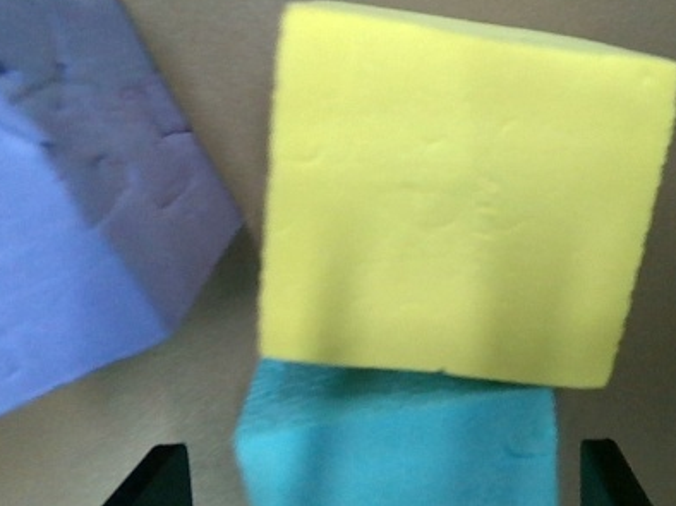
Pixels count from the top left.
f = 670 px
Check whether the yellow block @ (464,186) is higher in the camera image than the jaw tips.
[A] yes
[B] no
A
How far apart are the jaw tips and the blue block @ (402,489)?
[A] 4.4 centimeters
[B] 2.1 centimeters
A
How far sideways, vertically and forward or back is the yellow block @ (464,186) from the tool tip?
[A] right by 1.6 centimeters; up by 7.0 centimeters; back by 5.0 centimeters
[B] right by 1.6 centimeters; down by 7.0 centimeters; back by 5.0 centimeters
A
